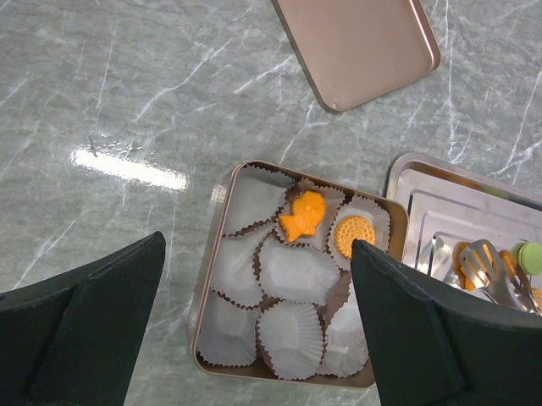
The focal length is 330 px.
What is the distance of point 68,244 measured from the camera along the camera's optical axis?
29.0 cm

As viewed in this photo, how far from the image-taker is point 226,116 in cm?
34.0

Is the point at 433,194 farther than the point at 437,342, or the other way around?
the point at 433,194

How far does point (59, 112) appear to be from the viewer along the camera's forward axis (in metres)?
0.29

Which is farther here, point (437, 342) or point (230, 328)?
point (230, 328)

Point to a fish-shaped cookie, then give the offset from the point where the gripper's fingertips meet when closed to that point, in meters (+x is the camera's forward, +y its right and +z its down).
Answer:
(302,215), offset (0.187, 0.039, -0.008)

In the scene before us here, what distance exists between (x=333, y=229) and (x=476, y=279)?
0.22 meters

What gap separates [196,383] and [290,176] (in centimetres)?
21.9

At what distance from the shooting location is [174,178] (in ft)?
1.05

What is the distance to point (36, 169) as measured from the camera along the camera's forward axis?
286 mm

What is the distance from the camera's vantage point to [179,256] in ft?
1.04

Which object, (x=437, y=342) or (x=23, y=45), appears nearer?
(x=437, y=342)

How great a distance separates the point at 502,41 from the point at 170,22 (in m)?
0.45

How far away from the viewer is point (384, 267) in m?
0.11

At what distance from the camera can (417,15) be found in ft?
1.37

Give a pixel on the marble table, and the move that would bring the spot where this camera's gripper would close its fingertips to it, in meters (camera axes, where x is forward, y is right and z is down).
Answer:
(127, 101), offset (0.162, -0.129, -0.115)

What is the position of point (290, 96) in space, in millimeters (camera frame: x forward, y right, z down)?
(363, 23, -120)

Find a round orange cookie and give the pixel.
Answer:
(354, 235)

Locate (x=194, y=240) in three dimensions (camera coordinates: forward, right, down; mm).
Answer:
(324, -74, 35)

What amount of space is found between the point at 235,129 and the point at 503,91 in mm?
392

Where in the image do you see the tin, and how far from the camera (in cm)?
(212, 251), 27.8 cm
